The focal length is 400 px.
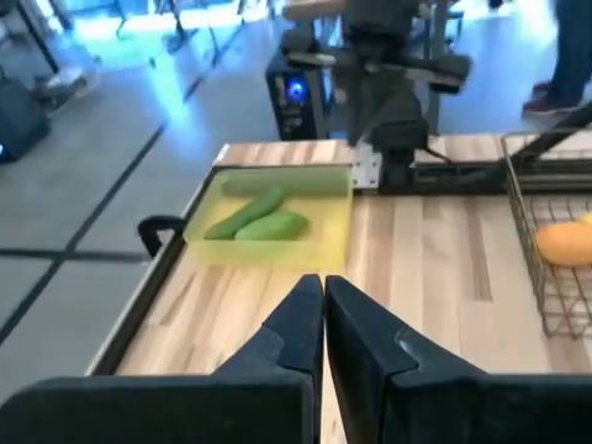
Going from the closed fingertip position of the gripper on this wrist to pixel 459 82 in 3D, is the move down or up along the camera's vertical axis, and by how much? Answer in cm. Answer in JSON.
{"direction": "up", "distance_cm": 15.2}

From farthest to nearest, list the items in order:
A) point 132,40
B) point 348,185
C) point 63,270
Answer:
point 132,40 > point 63,270 > point 348,185

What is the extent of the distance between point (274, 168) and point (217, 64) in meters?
3.589

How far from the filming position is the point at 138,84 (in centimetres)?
395.0

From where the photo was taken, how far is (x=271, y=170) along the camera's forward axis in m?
0.738

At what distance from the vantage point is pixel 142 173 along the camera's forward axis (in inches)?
105.33

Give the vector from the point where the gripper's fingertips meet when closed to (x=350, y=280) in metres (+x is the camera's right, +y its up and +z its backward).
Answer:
(0.074, -0.067, -0.484)

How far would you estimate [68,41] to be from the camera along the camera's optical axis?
4.707 meters

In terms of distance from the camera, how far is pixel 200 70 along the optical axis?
3913 mm

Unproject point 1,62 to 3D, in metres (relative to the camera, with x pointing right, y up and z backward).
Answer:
(-2.674, 1.452, -3.530)

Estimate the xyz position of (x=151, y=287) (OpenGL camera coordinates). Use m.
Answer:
(-0.233, -0.106, -0.633)

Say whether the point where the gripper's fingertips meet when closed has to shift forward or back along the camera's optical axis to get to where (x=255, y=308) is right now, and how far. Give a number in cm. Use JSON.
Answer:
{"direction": "forward", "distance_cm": 47.5}

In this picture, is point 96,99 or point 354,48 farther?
point 96,99

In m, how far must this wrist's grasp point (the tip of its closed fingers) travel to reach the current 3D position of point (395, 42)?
0.327

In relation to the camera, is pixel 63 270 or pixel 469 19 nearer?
pixel 63 270

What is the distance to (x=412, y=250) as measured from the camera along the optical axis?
0.614 metres

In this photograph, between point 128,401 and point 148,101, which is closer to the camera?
point 128,401

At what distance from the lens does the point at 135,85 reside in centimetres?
394.1

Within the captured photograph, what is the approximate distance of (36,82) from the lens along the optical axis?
4.015m

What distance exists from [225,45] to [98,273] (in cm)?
322.8

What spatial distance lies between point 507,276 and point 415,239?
0.455 feet

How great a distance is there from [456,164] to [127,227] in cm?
200.3

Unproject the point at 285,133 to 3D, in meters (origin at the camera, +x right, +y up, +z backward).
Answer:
(-0.061, 0.500, -2.272)

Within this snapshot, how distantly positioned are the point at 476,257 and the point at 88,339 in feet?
5.573

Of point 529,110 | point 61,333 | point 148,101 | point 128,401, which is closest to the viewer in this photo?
point 128,401

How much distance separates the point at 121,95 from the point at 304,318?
168.03 inches

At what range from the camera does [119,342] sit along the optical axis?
56.3 centimetres
